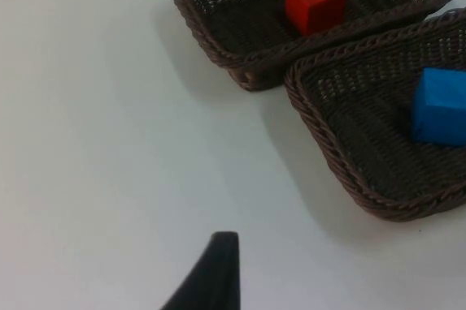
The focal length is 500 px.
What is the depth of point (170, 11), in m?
0.648
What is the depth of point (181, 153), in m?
0.497
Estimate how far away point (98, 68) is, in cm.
58.2
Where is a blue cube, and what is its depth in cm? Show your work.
Pixel: (449, 107)
Opposite edges: (444, 144), (452, 70)
Apparent span = √((452 - 444)² + (144 - 70)²) = 74 px
True span ≈ 6.8 cm
Depth = focal length × true span / apparent span = 500 × 6.8 / 74 = 45.9 cm
